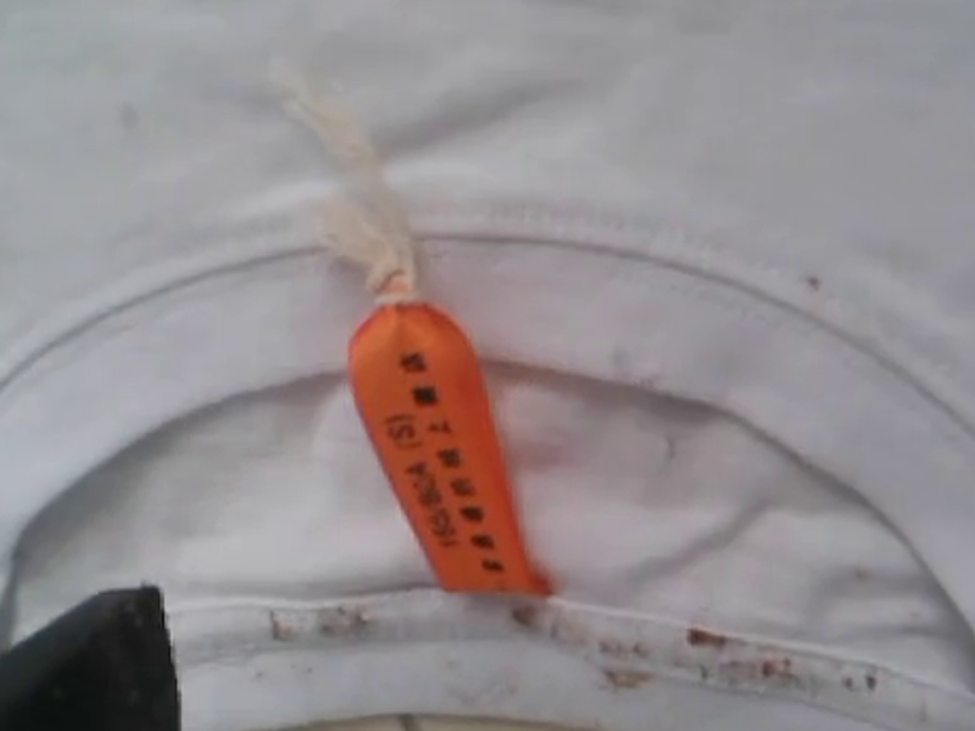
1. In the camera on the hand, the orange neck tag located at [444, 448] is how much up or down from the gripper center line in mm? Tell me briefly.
Nudge it 15 mm up.
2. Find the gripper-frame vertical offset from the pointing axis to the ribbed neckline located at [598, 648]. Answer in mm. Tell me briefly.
You'd move 24 mm down.
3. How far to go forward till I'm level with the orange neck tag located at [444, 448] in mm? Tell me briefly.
Still 24 mm.
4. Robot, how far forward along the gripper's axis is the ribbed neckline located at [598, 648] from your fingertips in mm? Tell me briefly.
35 mm.
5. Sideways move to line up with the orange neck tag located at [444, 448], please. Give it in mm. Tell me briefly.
That's 18 mm left.
